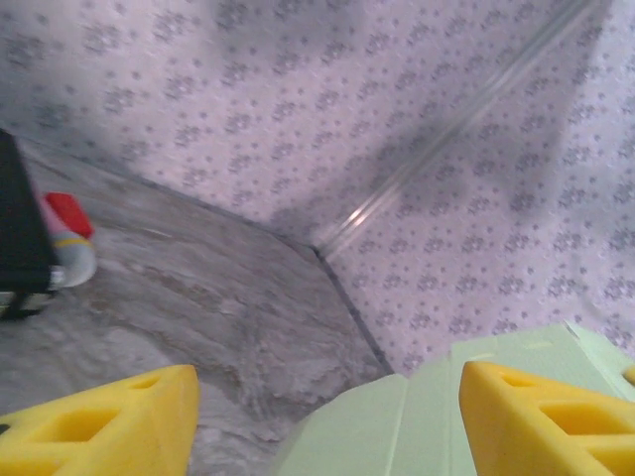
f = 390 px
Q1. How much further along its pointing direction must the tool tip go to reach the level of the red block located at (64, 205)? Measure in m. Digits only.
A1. 0.321

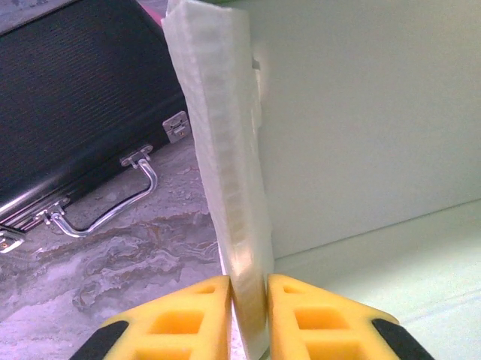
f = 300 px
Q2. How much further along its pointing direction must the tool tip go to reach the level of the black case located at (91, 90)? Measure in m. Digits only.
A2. 0.231

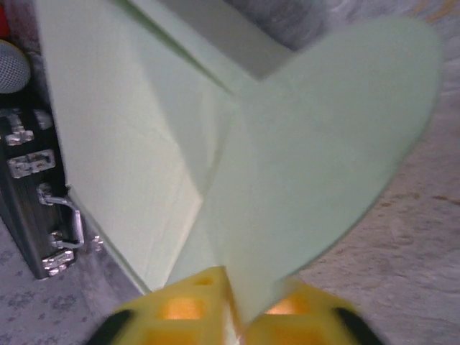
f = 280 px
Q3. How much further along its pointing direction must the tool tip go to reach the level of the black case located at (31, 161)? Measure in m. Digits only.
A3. 0.204

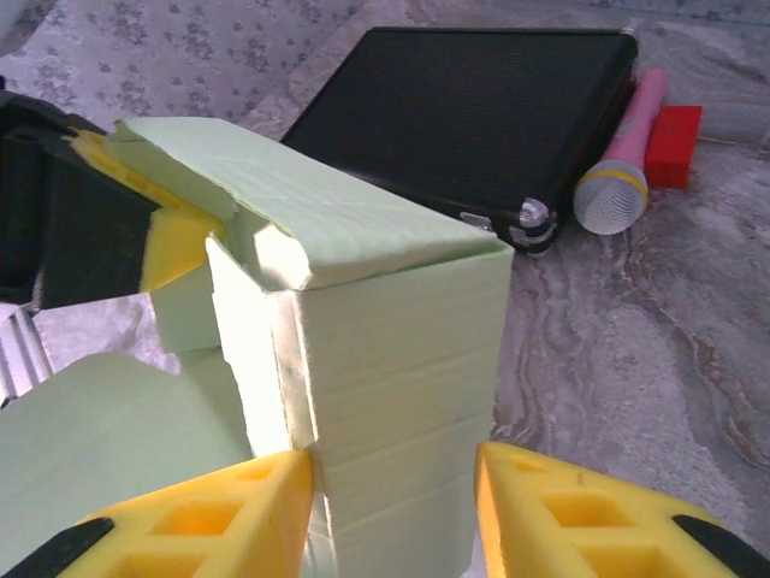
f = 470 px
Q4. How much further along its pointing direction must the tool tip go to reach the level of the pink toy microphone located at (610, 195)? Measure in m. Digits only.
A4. 0.262

